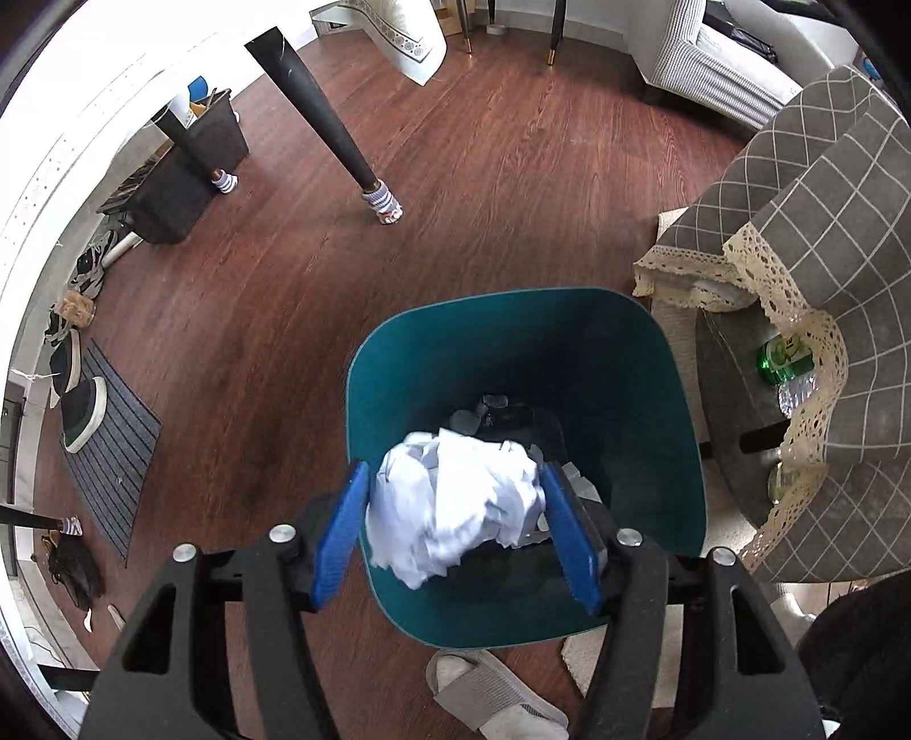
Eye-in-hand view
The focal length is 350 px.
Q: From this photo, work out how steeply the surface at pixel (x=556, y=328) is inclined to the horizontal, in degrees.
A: 88
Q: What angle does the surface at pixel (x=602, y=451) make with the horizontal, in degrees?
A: 86
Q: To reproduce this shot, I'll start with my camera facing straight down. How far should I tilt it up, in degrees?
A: 18
